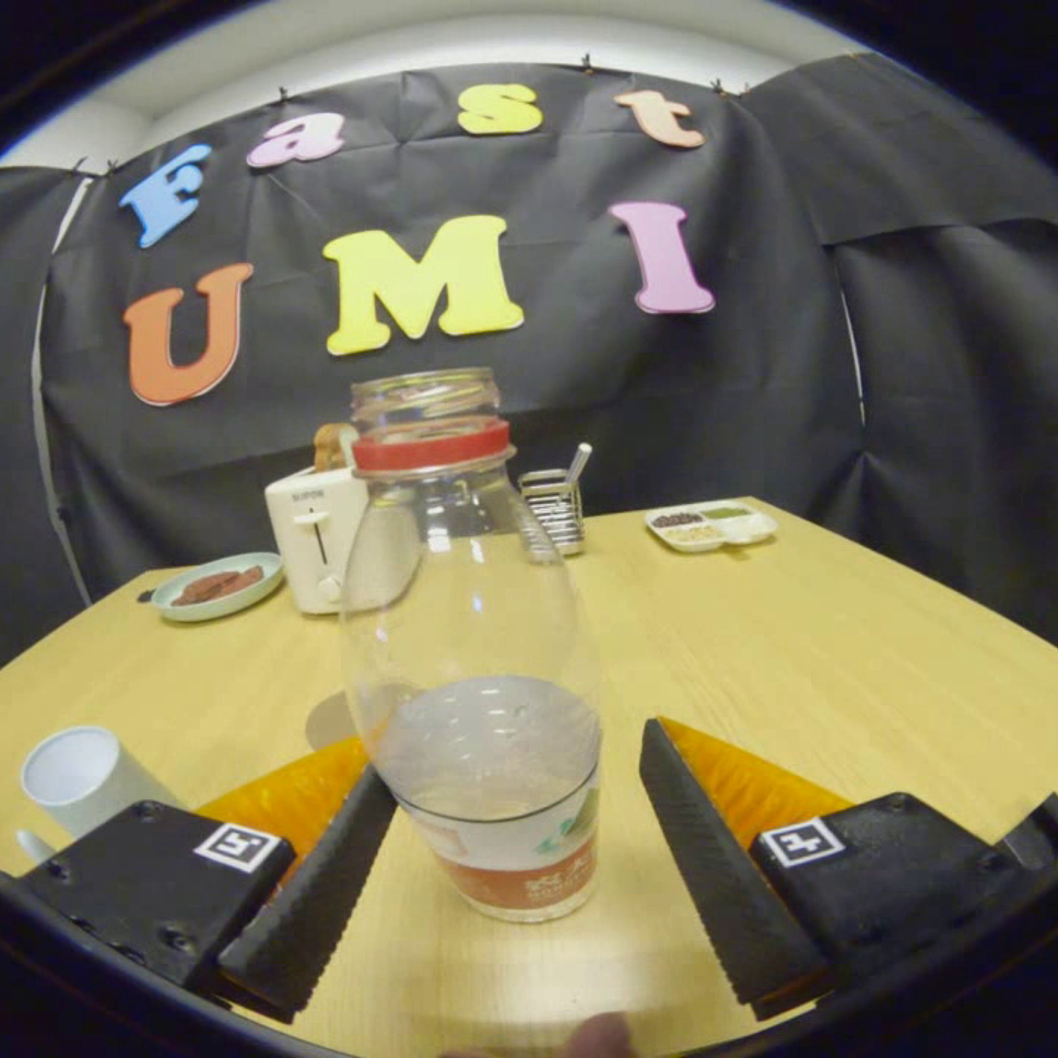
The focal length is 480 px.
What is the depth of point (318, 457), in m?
0.504
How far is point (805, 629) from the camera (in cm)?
34.5
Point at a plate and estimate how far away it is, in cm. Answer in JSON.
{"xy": [723, 523], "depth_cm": 57.6}
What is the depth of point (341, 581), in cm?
46.2
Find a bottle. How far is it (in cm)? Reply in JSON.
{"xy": [469, 663], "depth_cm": 9.4}
